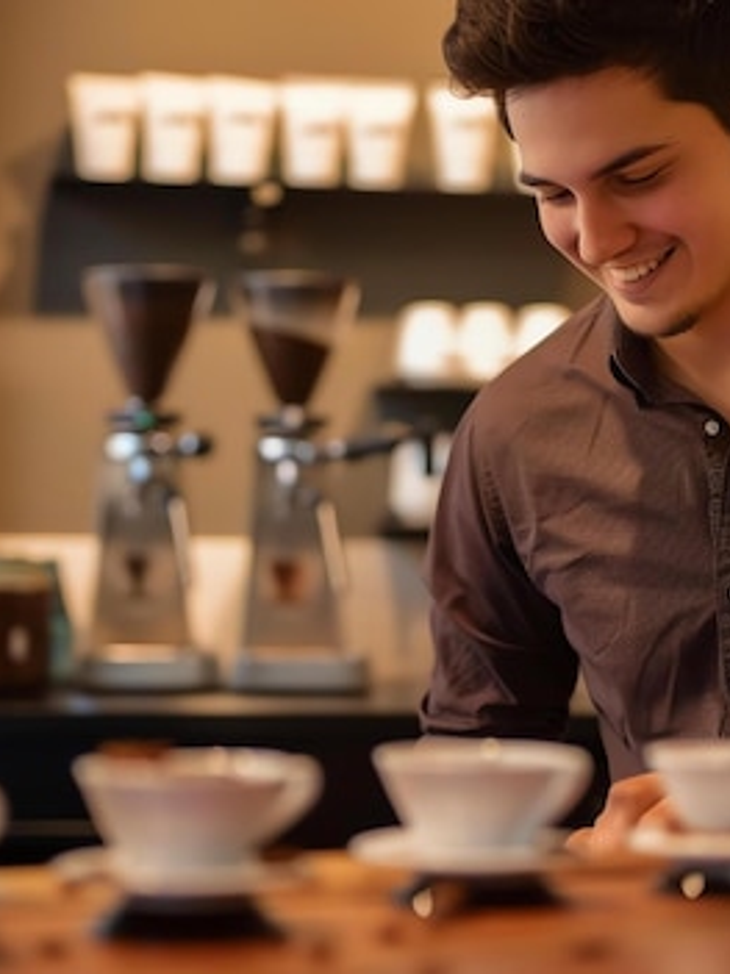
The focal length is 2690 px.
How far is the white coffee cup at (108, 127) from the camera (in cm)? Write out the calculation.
Endpoints: (104, 74), (104, 182)
True size ≈ 18.8 cm
Apparent size = 182 - 74 = 108 px
Depth = focal length × true size / apparent size = 2690 × 18.8 / 108 = 468.3 cm
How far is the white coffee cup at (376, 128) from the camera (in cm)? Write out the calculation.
Endpoints: (381, 81), (381, 189)
True size ≈ 19.1 cm
Apparent size = 189 - 81 = 108 px
Depth = focal length × true size / apparent size = 2690 × 19.1 / 108 = 475.7 cm
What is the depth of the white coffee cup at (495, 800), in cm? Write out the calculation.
Endpoints: (373, 763), (592, 763)
True size ≈ 12.0 cm
Apparent size = 592 - 373 = 219 px
Depth = focal length × true size / apparent size = 2690 × 12.0 / 219 = 147.4 cm
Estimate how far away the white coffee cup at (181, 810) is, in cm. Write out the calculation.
Endpoints: (74, 781), (323, 781)
True size ≈ 12.7 cm
Apparent size = 323 - 74 = 249 px
Depth = focal length × true size / apparent size = 2690 × 12.7 / 249 = 137.2 cm
